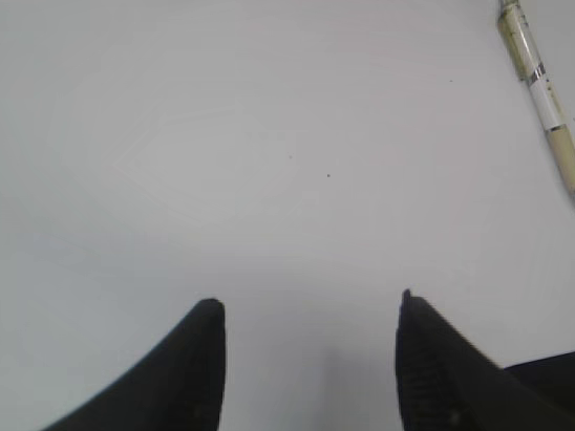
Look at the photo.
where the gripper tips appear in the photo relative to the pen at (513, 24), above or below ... below
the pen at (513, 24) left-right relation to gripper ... right
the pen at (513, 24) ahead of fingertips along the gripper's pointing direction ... 23.6cm
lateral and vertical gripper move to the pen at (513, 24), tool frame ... 12.5cm right and 5.8cm up
